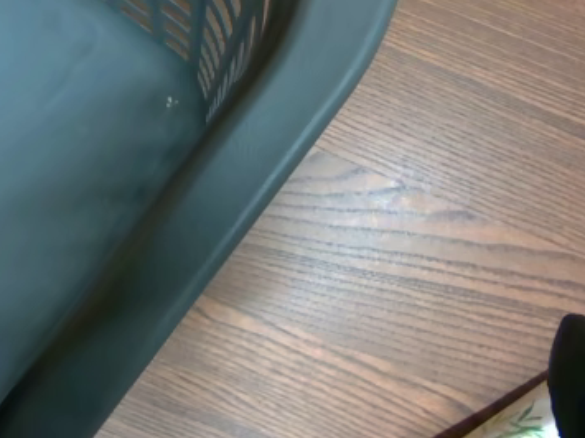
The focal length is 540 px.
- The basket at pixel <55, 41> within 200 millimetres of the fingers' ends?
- Nope
